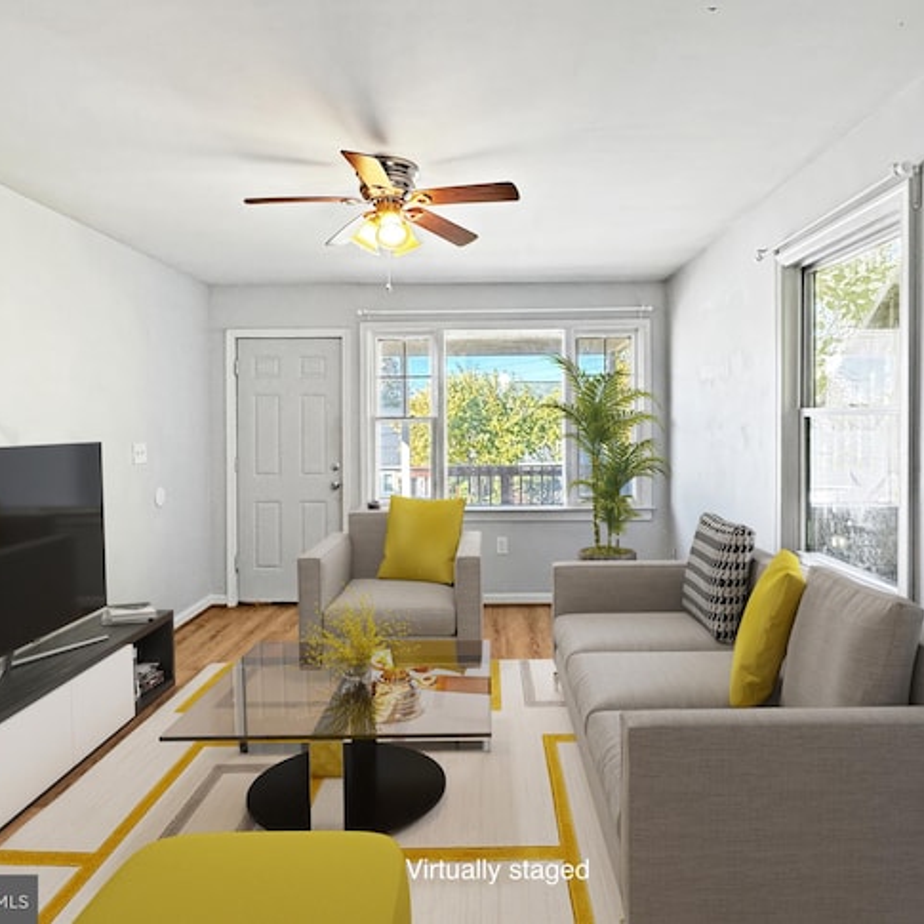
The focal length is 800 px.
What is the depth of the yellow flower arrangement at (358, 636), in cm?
266.2
